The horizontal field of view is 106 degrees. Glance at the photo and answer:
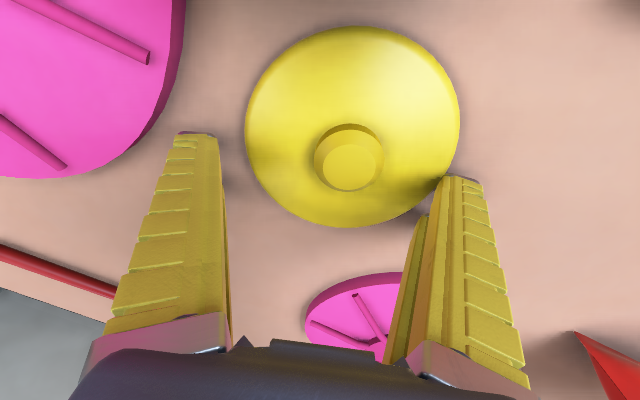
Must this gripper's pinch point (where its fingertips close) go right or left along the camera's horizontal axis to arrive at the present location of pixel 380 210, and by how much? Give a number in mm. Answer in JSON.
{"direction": "right", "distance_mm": 34}

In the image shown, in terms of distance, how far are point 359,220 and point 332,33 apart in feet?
0.34

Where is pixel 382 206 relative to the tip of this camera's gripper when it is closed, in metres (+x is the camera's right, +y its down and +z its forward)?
(0.035, 0.013, 0.004)

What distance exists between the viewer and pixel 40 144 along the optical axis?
130 millimetres

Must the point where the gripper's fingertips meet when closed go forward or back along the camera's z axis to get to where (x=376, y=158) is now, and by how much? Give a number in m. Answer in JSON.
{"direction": "back", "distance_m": 0.029}

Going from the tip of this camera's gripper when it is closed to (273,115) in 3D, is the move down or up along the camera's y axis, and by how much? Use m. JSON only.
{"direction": "up", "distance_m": 0.032}

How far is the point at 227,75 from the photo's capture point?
117 millimetres

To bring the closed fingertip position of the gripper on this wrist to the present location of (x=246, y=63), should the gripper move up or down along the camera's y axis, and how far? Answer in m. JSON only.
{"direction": "up", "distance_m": 0.054}

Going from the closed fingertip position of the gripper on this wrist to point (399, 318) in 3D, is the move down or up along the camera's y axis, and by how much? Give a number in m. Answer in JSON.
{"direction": "down", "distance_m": 0.056}

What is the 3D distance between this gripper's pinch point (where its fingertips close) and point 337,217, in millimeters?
25

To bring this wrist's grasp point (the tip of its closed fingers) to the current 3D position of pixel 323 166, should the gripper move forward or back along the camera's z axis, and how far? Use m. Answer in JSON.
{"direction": "back", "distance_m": 0.026}

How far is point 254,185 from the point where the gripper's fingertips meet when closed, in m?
0.05

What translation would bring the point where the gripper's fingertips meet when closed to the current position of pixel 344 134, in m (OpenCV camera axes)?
(0.007, -0.021, -0.033)

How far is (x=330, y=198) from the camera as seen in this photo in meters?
0.15

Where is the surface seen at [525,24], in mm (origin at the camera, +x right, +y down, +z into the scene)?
(83, -71, 99)

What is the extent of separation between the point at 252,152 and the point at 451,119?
102 mm

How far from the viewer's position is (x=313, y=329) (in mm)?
249

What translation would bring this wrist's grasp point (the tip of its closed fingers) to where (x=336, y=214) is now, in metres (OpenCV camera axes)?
(0.007, 0.019, 0.011)

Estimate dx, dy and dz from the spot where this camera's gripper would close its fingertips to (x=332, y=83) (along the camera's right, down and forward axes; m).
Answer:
(0.002, -0.043, -0.037)
